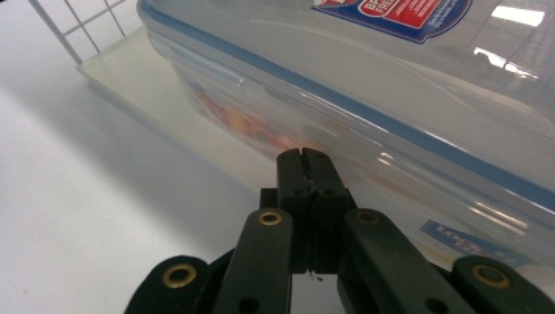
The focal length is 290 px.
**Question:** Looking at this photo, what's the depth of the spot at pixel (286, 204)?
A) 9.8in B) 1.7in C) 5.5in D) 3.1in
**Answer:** D)

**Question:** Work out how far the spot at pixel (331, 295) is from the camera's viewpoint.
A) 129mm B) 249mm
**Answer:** A)

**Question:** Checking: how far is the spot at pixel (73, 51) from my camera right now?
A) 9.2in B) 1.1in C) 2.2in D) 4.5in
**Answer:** A)

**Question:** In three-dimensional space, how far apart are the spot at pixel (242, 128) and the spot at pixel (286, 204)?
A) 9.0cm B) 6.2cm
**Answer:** A)

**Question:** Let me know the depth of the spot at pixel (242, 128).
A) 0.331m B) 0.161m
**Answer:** B)

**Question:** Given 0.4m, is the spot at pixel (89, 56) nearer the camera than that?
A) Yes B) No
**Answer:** A)

